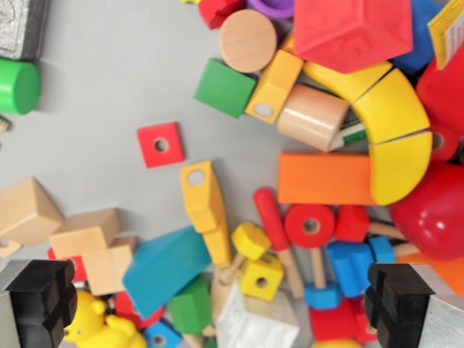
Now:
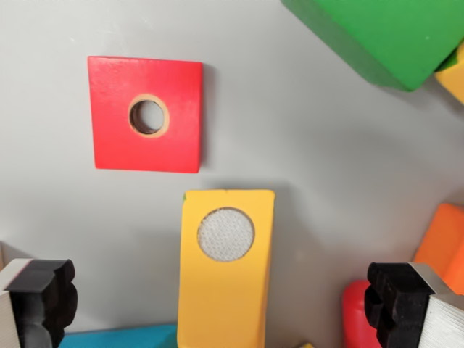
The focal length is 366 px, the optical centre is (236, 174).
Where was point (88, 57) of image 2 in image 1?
[136, 129]
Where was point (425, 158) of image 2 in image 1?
[268, 135]
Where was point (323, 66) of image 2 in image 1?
[219, 111]
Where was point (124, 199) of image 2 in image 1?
[159, 178]
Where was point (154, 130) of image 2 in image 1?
[164, 149]
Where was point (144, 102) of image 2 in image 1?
[158, 140]
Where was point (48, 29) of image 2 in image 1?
[119, 123]
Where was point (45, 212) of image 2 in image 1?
[130, 190]
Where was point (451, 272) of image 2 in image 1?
[281, 174]
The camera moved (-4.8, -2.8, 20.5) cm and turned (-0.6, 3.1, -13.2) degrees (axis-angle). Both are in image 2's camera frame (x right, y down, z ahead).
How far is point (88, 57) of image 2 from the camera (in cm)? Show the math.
In image 1: (136, 129)
Lens distortion: small
With the camera's turn undone = (136, 129) rotated by (0.6, -3.1, 13.2) degrees = (128, 100)
Shift in y = 100 − 57 = 43 px
Pixels from centre = 100 − 174 = -74 px
Depth = (focal length × move down − pixels from centre × move ahead) / shift = (366 × (-2.8) − (-74) × 20.5) / 43 = (-1024.8 − (-1517)) / 43 = 492.2 / 43 = 11.4 cm
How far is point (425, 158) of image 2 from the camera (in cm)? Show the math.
In image 1: (268, 135)
Lens distortion: small
With the camera's turn undone = (268, 135) rotated by (0.6, -3.1, 13.2) degrees = (257, 137)
Shift in x = 257 − 425 = -168 px
Pixels from centre = 257 − 236 = 21 px
Depth = (focal length × move right − pixels from centre × move ahead) / shift = (366 × (-4.8) − 21 × 20.5) / (-168) = (-1756.8 − 430.5) / (-168) = -2187.3 / (-168) = 13.0 cm
